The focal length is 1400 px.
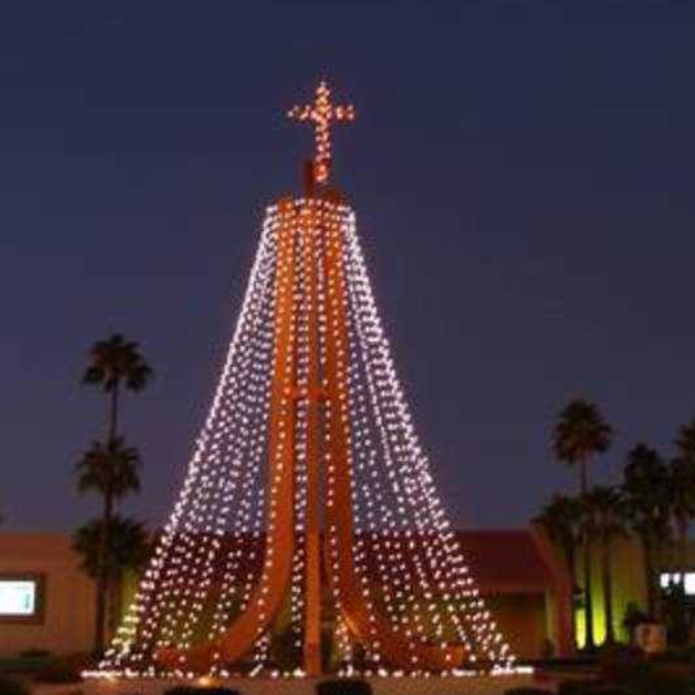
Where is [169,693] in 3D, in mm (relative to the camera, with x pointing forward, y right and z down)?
(24121, -3064, 5935)

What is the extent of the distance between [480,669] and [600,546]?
43490 mm

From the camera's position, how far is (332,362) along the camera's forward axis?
3311 cm

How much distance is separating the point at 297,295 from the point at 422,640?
9.05 m

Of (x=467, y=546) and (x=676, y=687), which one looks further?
(x=467, y=546)

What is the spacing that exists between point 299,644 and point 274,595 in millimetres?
2023

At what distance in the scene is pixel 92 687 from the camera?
31.9 metres

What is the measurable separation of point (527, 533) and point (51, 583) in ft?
77.6

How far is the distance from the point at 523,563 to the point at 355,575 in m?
33.8

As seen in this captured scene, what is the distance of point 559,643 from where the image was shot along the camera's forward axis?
66.0 meters

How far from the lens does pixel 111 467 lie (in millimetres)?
67348

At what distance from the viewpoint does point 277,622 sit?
109 feet

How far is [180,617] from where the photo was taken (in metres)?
44.2

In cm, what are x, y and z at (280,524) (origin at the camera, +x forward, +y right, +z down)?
(3277, -157, 414)

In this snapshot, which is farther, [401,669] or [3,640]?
[3,640]

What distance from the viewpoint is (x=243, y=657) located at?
3209 centimetres

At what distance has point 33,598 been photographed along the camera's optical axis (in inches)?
2732

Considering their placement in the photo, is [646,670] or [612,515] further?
[612,515]

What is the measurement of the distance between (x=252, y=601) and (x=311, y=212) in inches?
364

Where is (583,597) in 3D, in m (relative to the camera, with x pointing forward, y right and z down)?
(73.48, 12.32, 13.07)

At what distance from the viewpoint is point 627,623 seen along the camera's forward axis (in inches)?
2682
